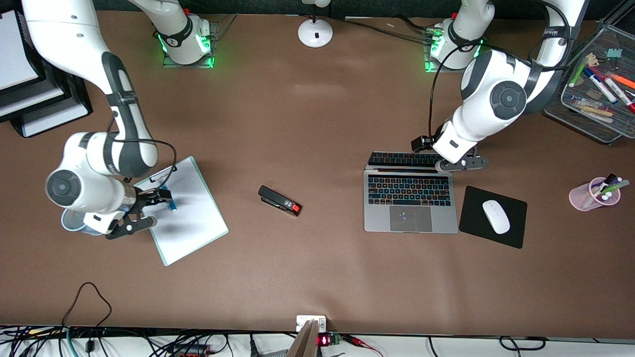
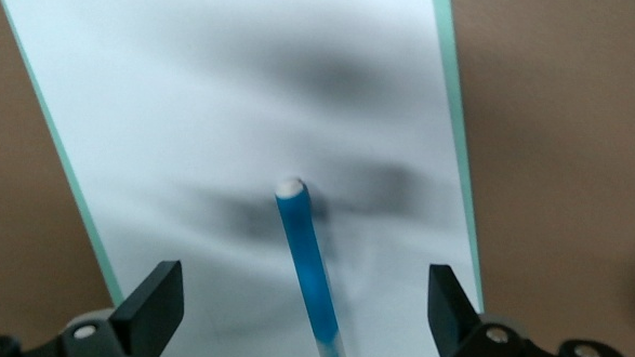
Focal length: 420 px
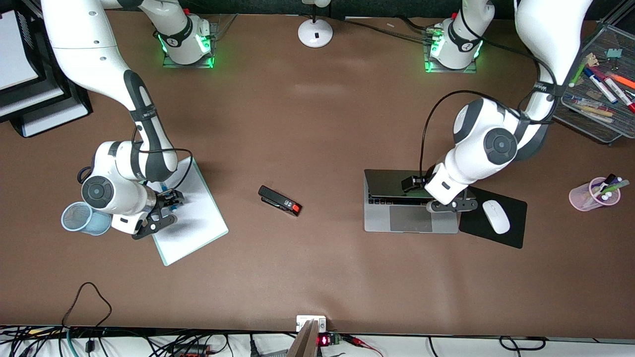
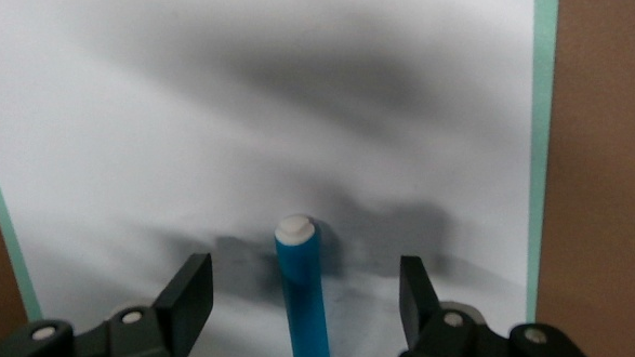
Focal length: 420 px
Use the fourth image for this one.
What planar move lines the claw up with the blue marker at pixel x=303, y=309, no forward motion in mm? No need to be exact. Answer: 2 millimetres to the left and 14 millimetres down
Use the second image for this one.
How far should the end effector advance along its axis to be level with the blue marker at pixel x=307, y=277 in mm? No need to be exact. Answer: About 64 millimetres
